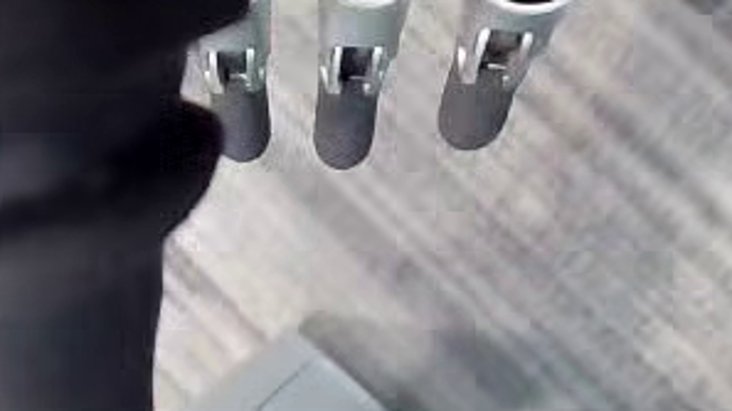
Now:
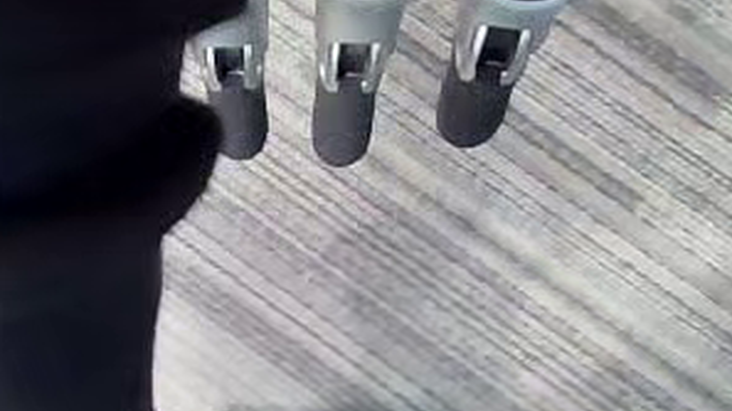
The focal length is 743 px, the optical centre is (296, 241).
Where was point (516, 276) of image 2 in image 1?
[671, 199]
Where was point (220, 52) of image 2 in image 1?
on the gripper
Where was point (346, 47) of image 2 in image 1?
on the gripper
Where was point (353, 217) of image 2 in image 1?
hidden
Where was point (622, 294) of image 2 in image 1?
out of view
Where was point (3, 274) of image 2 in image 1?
on the gripper
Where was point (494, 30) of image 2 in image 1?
on the gripper
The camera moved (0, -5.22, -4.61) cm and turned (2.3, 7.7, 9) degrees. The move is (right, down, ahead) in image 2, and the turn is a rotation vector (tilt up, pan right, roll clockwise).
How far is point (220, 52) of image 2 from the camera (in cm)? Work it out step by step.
Match in image 1: it moves with the camera, so can't triangulate
Estimated depth ~ 13.6 cm
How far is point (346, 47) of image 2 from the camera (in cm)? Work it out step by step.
Match in image 1: it moves with the camera, so can't triangulate
Estimated depth ~ 14.8 cm
